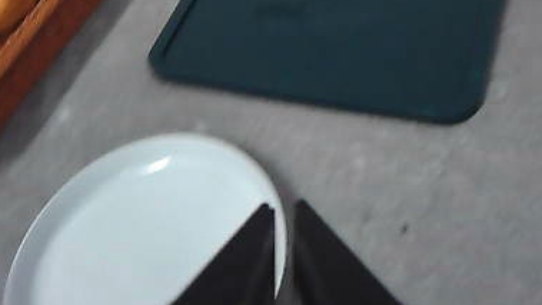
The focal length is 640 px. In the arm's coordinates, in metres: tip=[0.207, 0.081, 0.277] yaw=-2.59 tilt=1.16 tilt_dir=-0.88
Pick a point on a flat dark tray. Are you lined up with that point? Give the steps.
Flat dark tray: at (341, 27)
Where the gripper would land if it went straight down: below the picture
Error right in the picture ≈ -0.025 m
Error up in the picture ≈ 0.304 m
Picture right, in the arm's axes = (cos(yaw), sin(yaw)) = (cos(-2.59), sin(-2.59)) = (-0.852, -0.524)
Picture up, in the arm's axes = (-sin(yaw), cos(yaw)) = (0.524, -0.852)
Move = error right × picture right + error up × picture up = -0.025 × (-0.852, -0.524) + 0.304 × (0.524, -0.852) = (0.181, -0.246) m
New position = tip + move = (0.207, 0.081) + (0.181, -0.246) = (0.388, -0.165) m
Length of the move = √(0.181² + (-0.246)²) = 0.305 m
Lined up (within 0.02 m)? 0.305 ≥ 0.02, so no
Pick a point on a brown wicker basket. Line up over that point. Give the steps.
Brown wicker basket: at (13, 78)
Where the gripper would land if it went straight down: below the picture
Error right in the picture ≈ -0.284 m
Error up in the picture ≈ 0.286 m
Picture right, in the arm's axes = (cos(yaw), sin(yaw)) = (cos(-2.59), sin(-2.59)) = (-0.852, -0.524)
Picture up, in the arm's axes = (-sin(yaw), cos(yaw)) = (0.524, -0.852)
Move = error right × picture right + error up × picture up = -0.284 × (-0.852, -0.524) + 0.286 × (0.524, -0.852) = (0.392, -0.095) m
New position = tip + move = (0.207, 0.081) + (0.392, -0.095) = (0.599, -0.014) m
Length of the move = √(0.392² + (-0.095)²) = 0.403 m
Lined up to begin with (within 0.02 m)? 0.403 ≥ 0.02, so no
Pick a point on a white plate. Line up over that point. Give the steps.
White plate: at (133, 264)
Where the gripper would land if it went straight down: below the picture
Error right in the picture ≈ -0.175 m
Error up in the picture ≈ 0.134 m
Picture right, in the arm's axes = (cos(yaw), sin(yaw)) = (cos(-2.59), sin(-2.59)) = (-0.852, -0.524)
Picture up, in the arm's axes = (-sin(yaw), cos(yaw)) = (0.524, -0.852)
Move = error right × picture right + error up × picture up = -0.175 × (-0.852, -0.524) + 0.134 × (0.524, -0.852) = (0.219, -0.022) m
New position = tip + move = (0.207, 0.081) + (0.219, -0.022) = (0.426, 0.059) m
Length of the move = √(0.219² + (-0.022)²) = 0.220 m
Lined up to begin with (within 0.02 m)? 0.220 ≥ 0.02, so no
